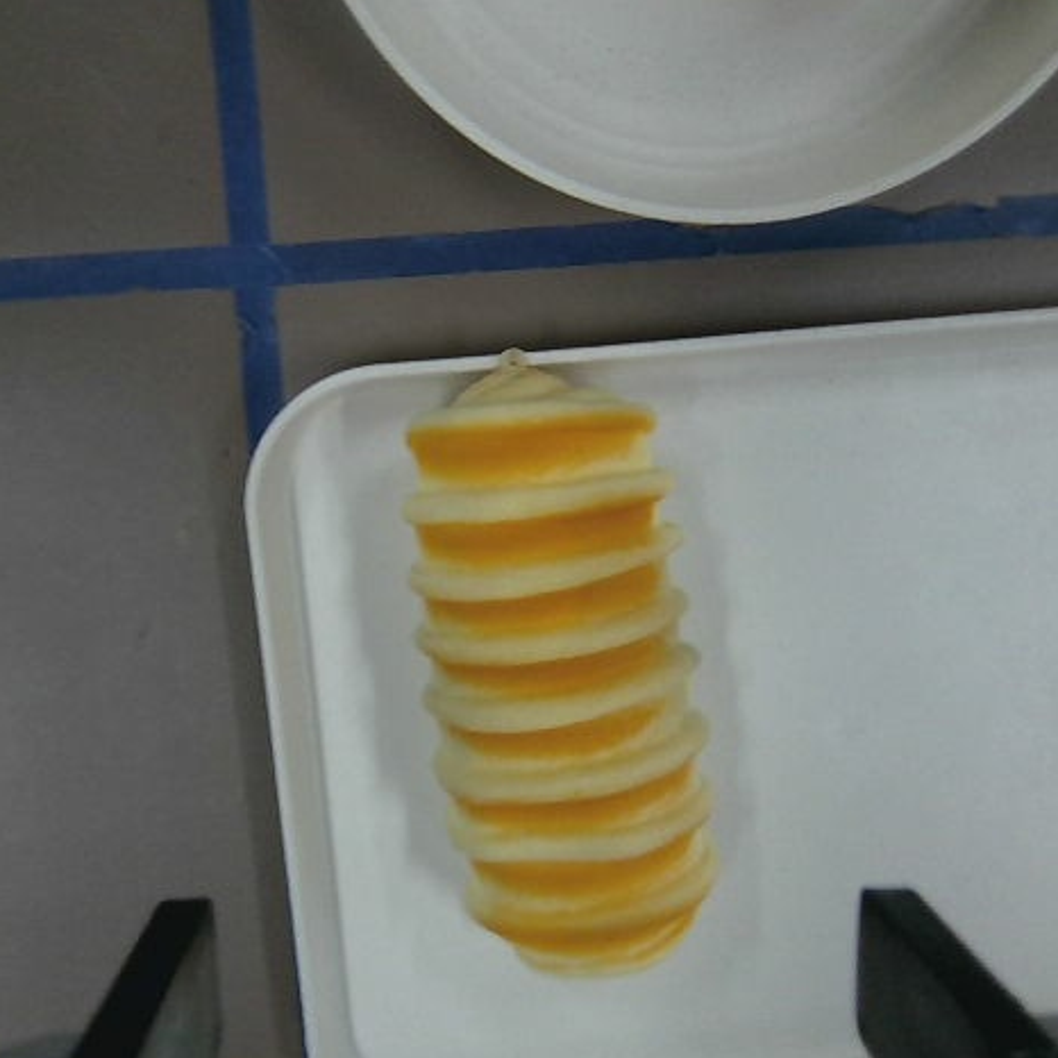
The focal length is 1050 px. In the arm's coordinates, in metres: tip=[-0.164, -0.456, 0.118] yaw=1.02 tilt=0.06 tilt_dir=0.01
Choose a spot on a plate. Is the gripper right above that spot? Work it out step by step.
Plate: pixel (711, 107)
Where the gripper would land: (493, 737)
Offset right in the image ≈ 0.056 m
Offset up in the image ≈ 0.146 m
Image right, in the arm's axes = (cos(yaw), sin(yaw)) = (cos(1.02), sin(1.02)) = (0.523, 0.852)
Image up, in the arm's axes = (-sin(yaw), cos(yaw)) = (-0.852, 0.523)
Move = offset right × image right + offset up × image up = 0.056 × (0.523, 0.852) + 0.146 × (-0.852, 0.523) = (-0.095, 0.124) m
Goal = tip + move = (-0.164, -0.456) + (-0.095, 0.124) = (-0.259, -0.332) m
Distance to move = √((-0.095)² + 0.124²) = 0.156 m
Lined up (within 0.02 m)? 0.156 ≥ 0.02, so no
